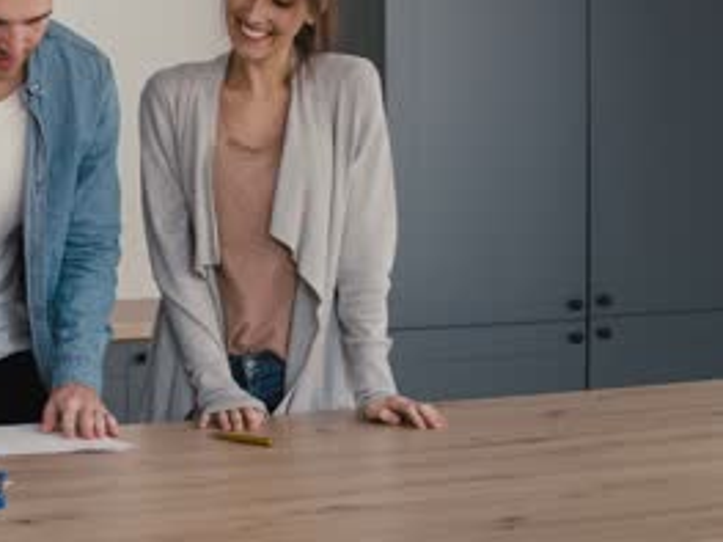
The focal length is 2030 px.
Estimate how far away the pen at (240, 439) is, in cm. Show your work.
Edge pixels: (214, 434), (273, 442)
Actual size parallel to the image plane ≈ 8.1 cm
Size in pixels = √((273 - 214)² + (442 - 434)²) = 60 px
Distance from the camera = focal length · actual size / size in pixels = 2030 · 8.1 / 60 = 274.1 cm
